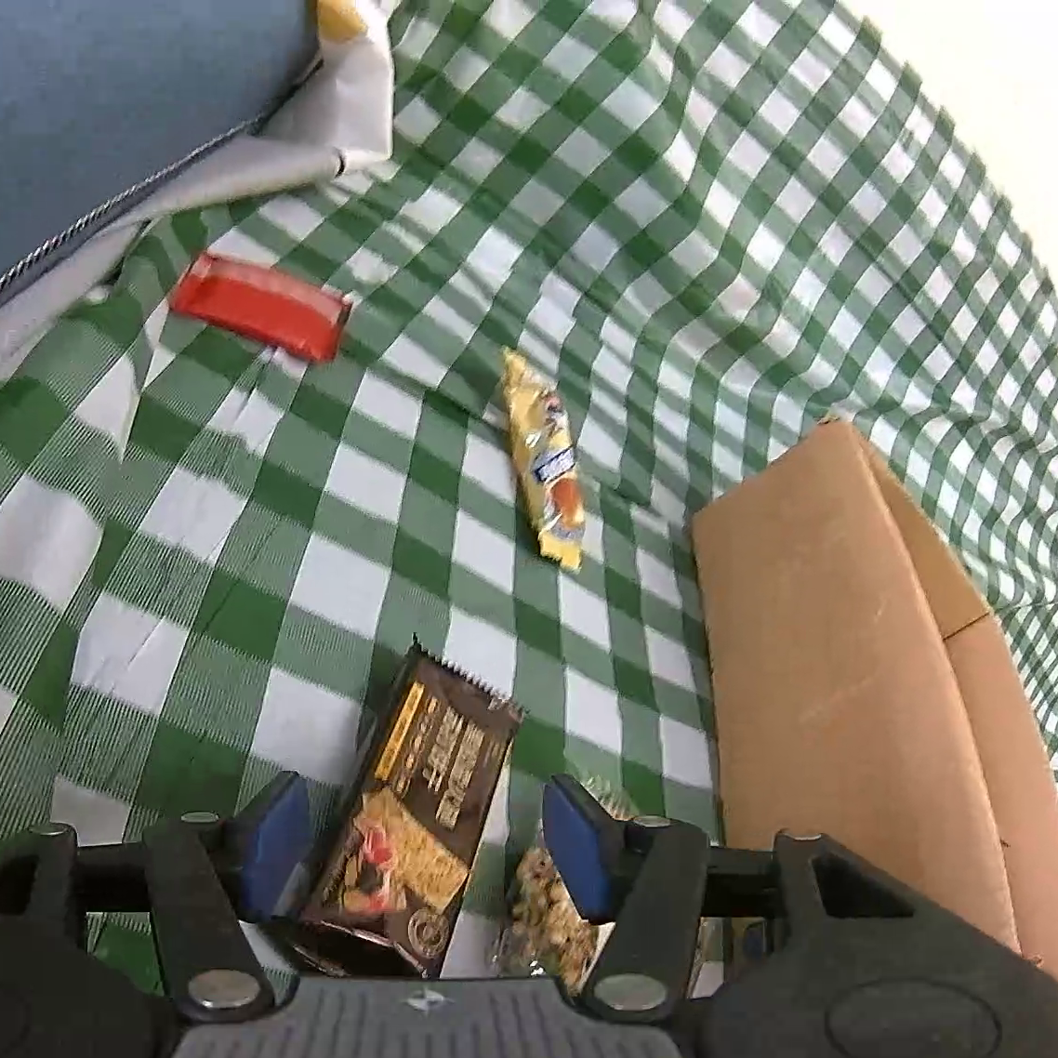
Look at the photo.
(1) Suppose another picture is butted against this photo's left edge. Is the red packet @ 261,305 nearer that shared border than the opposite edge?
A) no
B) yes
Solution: B
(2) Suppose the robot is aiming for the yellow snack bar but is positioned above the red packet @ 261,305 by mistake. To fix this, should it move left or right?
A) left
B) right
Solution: B
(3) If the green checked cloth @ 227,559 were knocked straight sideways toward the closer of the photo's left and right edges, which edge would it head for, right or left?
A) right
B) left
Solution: B
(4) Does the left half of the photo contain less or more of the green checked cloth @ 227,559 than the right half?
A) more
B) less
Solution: A
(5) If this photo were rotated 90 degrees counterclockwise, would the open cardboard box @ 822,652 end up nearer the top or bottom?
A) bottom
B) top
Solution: B
